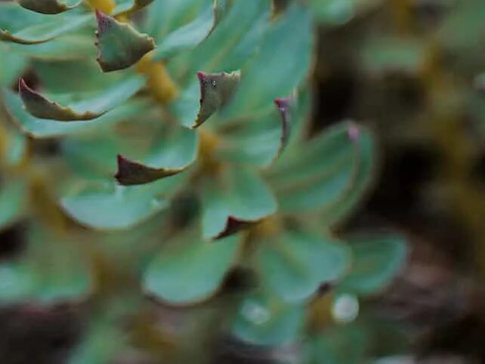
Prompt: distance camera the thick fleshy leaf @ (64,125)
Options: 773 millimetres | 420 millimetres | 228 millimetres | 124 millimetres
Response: 228 millimetres

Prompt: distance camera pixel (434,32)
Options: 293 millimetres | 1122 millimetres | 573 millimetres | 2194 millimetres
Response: 293 millimetres

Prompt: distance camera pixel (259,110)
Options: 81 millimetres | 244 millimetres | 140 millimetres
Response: 244 millimetres

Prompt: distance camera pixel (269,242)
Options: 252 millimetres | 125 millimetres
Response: 252 millimetres

